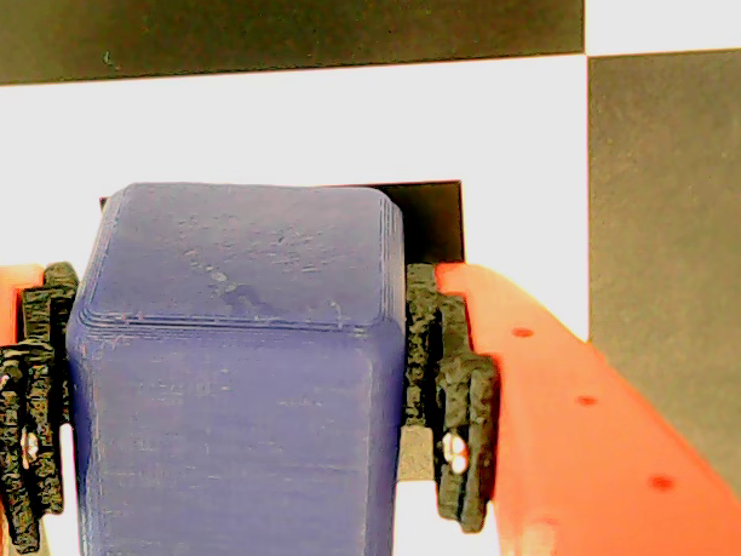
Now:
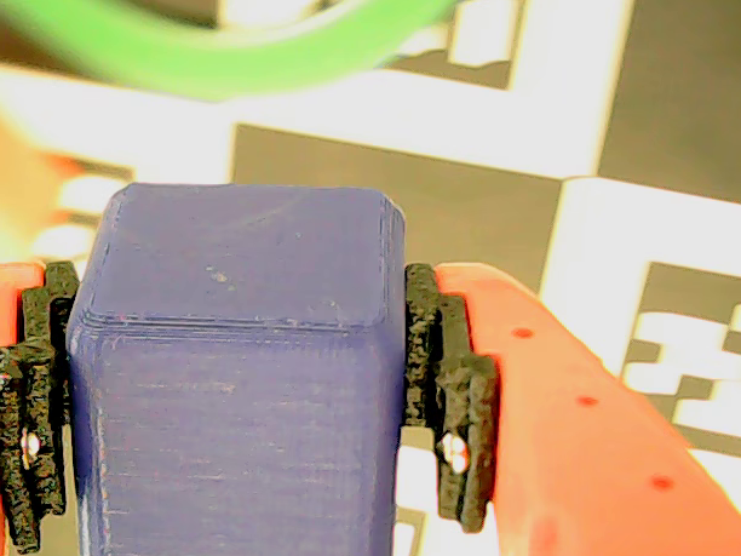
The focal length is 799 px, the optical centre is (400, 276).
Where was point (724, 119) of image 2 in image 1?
out of view
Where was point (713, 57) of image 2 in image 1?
out of view
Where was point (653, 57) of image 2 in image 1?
out of view
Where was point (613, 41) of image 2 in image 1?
out of view
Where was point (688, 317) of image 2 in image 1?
out of view
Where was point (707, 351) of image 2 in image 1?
out of view
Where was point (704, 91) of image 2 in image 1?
out of view
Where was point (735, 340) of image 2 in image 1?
out of view
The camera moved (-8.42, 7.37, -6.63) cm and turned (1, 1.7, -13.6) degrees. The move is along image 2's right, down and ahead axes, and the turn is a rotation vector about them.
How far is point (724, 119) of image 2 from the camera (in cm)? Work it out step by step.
Same point in image 1: out of view, so can't triangulate
Depth ≈ 13.3 cm
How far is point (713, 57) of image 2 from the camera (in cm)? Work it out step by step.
Same point in image 1: out of view, so can't triangulate
Depth ≈ 13.0 cm
